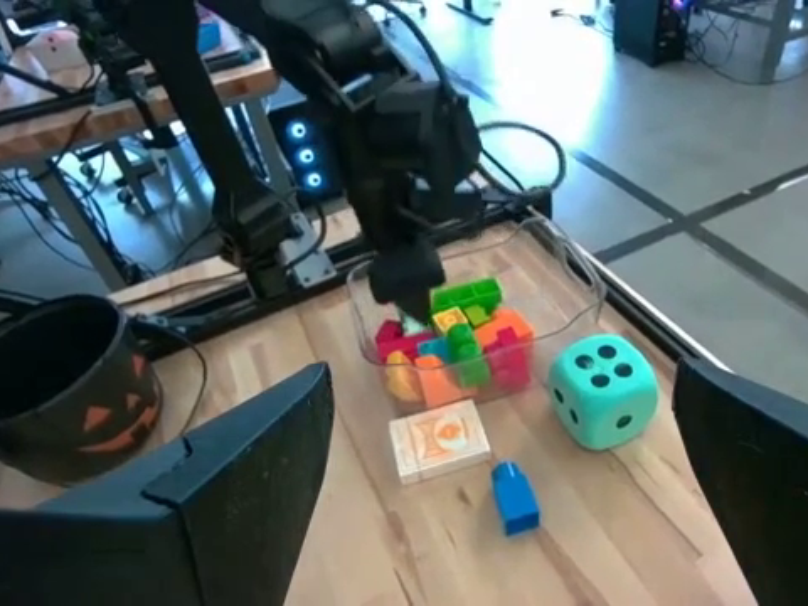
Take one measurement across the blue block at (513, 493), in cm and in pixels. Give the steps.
Real size ≈ 6.3 cm
Edges: (503, 461), (525, 531)
Size in the image = sqrt((525 - 503)^2 + (531 - 461)^2) = 73 px
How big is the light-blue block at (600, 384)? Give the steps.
Real size ≈ 10.5 cm
Edges: (579, 342), (628, 440)
Size in the image = sqrt((628 - 579)^2 + (440 - 342)^2) = 110 px
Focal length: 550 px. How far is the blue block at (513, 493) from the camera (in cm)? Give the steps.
Distance from the camera = focal length * real size / size in the image = 550 * 6.3 / 73 = 47.5 cm
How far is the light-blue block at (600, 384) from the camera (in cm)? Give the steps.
Distance from the camera = focal length * real size / size in the image = 550 * 10.5 / 110 = 52.5 cm
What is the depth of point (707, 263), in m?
2.035
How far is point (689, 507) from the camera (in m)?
0.489
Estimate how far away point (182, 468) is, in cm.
6.5
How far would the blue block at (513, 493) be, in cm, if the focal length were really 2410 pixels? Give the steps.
Distance from the camera = focal length * real size / size in the image = 2410 * 6.3 / 73 = 208.0 cm
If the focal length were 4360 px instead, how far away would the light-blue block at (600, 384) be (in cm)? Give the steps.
Distance from the camera = focal length * real size / size in the image = 4360 * 10.5 / 110 = 416.2 cm
